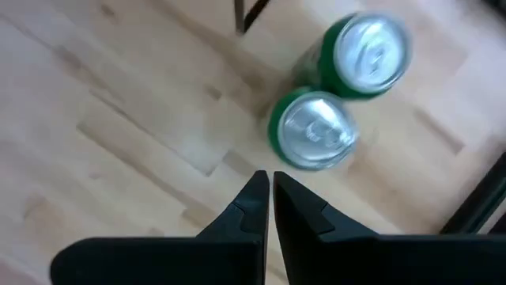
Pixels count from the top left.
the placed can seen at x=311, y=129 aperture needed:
57 mm.
